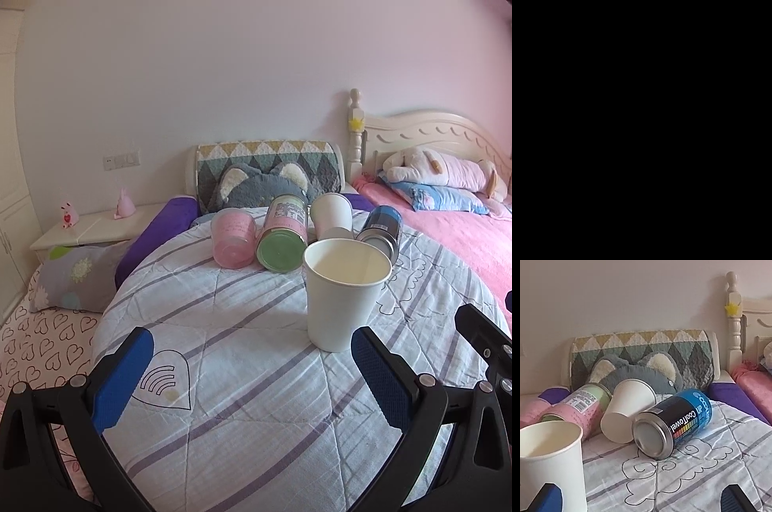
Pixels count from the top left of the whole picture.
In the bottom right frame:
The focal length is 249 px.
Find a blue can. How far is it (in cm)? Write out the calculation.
Pixel: (672, 423)
Endpoints: (657, 403), (687, 440)
Size in pixels = sqrt((687 - 657)^2 + (440 - 403)^2) = 48 px
Real size ≈ 6.0 cm
Depth = focal length * real size / size in pixels = 249 * 6.0 / 48 = 31.1 cm
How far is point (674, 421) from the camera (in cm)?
29.2
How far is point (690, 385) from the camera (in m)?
1.068
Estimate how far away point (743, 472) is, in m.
0.264
